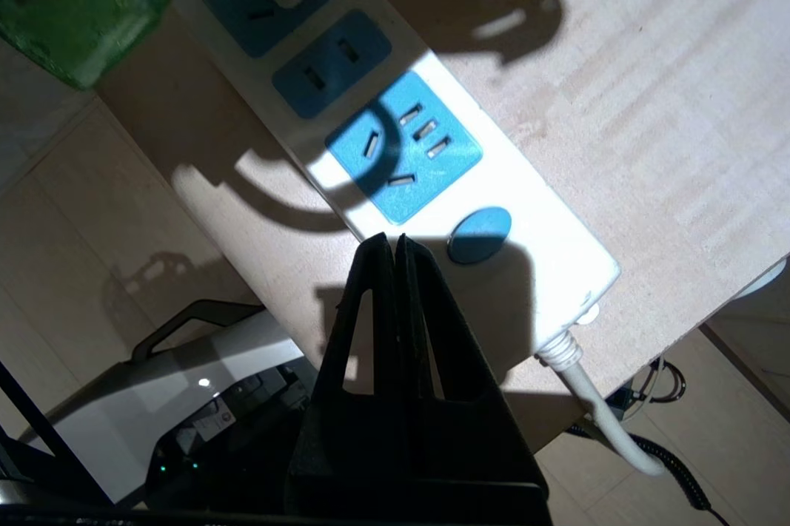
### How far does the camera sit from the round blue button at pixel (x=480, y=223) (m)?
0.13

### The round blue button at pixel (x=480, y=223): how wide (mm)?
13

